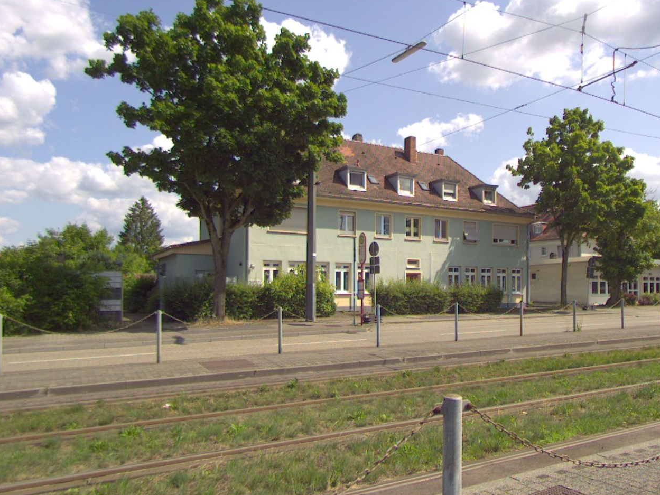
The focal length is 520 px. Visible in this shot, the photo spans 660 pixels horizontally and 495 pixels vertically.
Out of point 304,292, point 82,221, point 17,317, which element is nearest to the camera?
point 17,317

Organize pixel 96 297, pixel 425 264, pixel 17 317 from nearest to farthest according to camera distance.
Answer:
pixel 17 317, pixel 96 297, pixel 425 264

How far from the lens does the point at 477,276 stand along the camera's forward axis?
3398cm

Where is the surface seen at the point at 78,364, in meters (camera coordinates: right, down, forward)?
(-4.96, 2.25, 10.68)

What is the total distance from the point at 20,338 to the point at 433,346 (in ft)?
40.3

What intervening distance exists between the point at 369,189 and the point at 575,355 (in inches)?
856

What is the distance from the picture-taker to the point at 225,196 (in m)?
21.7

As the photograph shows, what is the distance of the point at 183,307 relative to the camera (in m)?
22.2

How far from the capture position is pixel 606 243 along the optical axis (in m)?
37.2

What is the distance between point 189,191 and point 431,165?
22449mm

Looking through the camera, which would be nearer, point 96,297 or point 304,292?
point 96,297

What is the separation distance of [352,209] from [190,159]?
1272cm

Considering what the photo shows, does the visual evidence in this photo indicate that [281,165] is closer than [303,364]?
No

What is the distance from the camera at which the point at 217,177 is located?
1925cm

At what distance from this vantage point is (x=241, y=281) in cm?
2703

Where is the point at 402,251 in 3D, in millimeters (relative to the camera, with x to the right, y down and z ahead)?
(4488, 260, 31457)

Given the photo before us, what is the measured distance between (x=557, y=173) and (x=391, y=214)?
1125 centimetres

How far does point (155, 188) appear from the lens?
19.3 metres

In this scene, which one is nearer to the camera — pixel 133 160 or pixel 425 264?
pixel 133 160

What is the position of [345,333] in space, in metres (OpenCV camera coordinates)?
(0.52, 2.73, 17.05)

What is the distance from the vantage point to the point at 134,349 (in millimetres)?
13492

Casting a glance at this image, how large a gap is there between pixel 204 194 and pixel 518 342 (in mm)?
13230

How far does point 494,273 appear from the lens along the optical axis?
3483 cm
